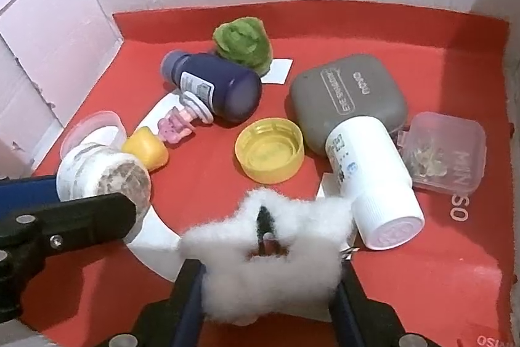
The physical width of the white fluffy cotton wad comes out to 48 mm.
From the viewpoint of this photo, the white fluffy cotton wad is 106 mm away.
